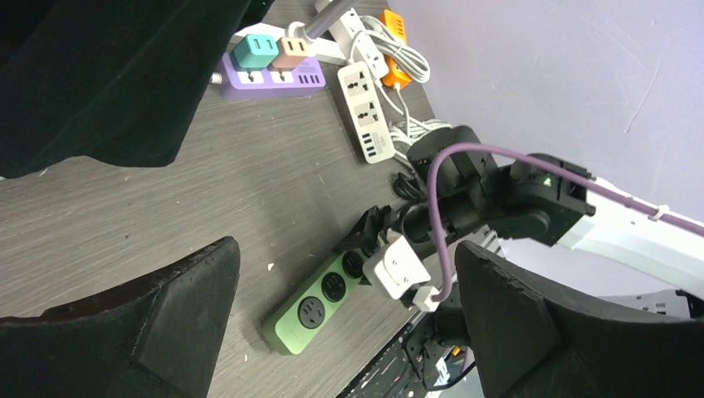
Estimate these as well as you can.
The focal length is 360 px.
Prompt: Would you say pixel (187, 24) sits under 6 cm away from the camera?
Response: Nope

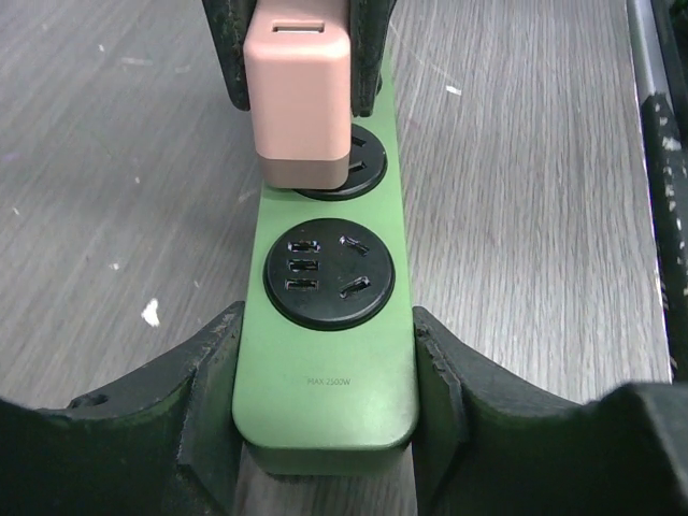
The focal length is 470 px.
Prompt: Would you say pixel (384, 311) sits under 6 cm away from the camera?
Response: Nope

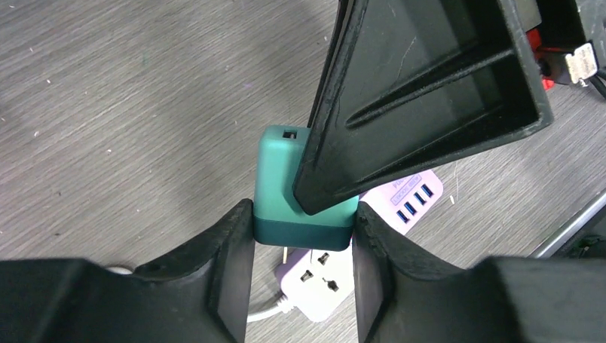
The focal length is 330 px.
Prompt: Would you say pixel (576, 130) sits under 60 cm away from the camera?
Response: Yep

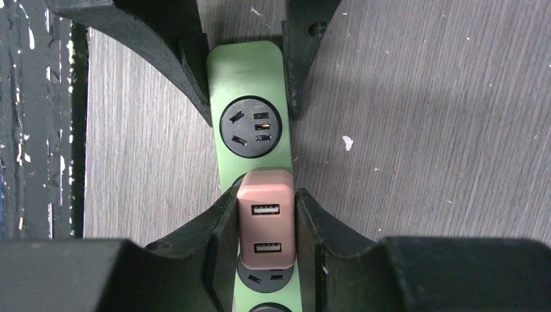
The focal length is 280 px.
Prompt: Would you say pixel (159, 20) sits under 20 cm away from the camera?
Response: Yep

